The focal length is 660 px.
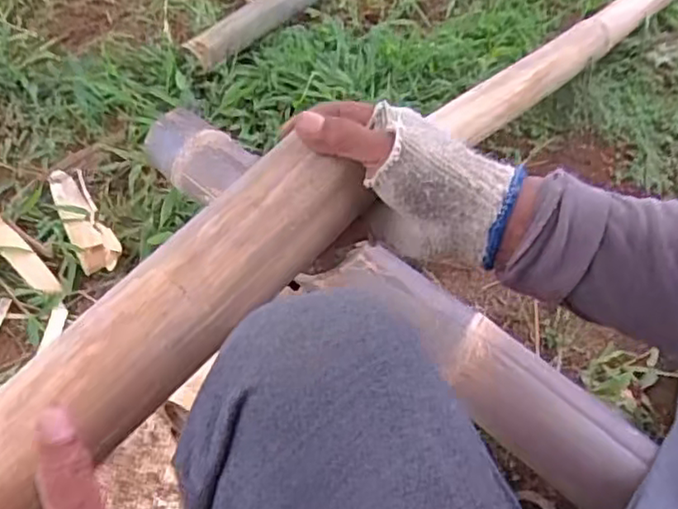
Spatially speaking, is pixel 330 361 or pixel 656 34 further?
pixel 656 34

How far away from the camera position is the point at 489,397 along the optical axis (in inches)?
27.23

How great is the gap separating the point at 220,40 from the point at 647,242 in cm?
99.7

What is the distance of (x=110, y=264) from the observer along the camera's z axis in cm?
87.3

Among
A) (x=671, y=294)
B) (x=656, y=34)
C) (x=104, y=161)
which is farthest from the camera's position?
(x=656, y=34)

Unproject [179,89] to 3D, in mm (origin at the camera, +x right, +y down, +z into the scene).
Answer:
(-285, -295, 1156)

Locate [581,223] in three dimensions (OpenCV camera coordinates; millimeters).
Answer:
(144, -18, 402)

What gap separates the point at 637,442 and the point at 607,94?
2.458ft

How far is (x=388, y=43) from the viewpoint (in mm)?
1252

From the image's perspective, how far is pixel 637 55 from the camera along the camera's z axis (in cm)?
130.6

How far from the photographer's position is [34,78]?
1119mm

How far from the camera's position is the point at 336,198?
41.9cm

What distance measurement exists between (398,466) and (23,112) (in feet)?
3.351

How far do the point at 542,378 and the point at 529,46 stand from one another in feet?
2.988

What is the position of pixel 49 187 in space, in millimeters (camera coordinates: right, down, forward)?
(-436, -100, 964)

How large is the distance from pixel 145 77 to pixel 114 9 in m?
0.305

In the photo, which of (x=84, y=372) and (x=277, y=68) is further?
(x=277, y=68)

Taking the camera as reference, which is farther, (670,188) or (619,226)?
(670,188)

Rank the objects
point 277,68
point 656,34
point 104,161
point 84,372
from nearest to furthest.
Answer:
point 84,372 < point 104,161 < point 277,68 < point 656,34

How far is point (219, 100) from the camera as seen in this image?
116.5cm

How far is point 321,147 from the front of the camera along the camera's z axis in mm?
415

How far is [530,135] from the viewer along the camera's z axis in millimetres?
1173

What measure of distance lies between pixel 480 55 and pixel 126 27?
701 mm
